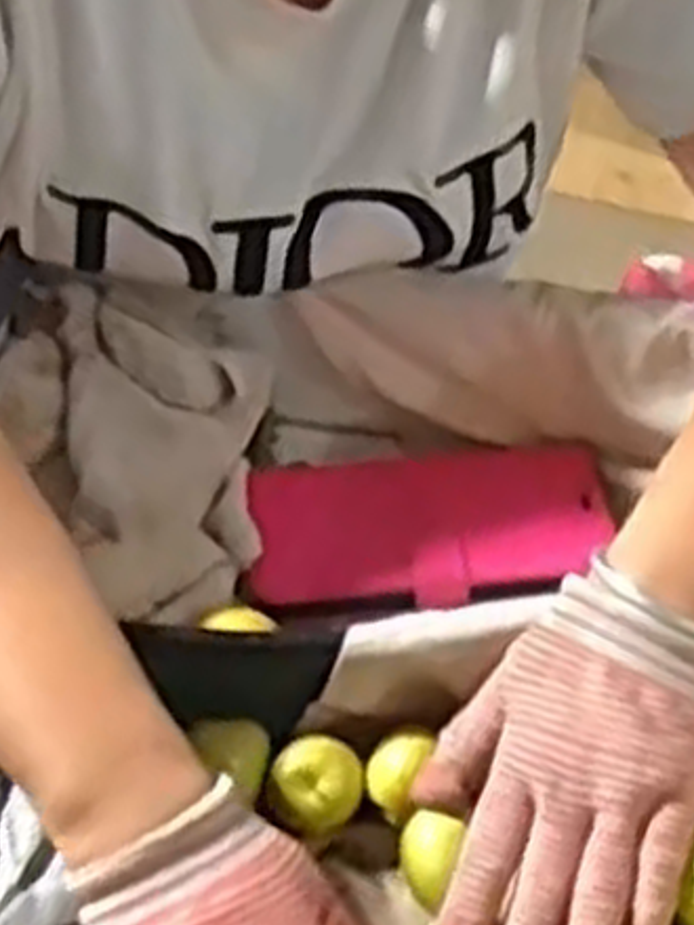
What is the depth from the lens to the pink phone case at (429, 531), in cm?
77.6
